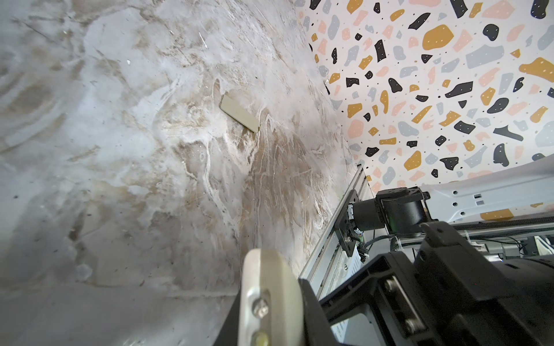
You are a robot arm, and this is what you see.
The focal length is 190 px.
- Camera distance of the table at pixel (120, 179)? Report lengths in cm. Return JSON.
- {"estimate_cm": 13.6}
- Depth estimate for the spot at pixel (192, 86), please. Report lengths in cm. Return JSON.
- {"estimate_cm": 20.7}
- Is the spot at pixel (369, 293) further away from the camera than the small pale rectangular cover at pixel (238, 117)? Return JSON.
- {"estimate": false}
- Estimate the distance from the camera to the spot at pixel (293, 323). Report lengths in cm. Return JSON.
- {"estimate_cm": 6.1}
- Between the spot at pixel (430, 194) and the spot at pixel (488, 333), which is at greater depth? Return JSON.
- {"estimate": "spot at pixel (430, 194)"}
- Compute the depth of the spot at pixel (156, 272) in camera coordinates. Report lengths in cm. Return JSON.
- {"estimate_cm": 13.8}
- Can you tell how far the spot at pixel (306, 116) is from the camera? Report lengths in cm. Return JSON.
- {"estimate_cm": 43.7}
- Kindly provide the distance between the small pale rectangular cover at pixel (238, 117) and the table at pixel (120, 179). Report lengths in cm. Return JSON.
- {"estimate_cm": 14.8}
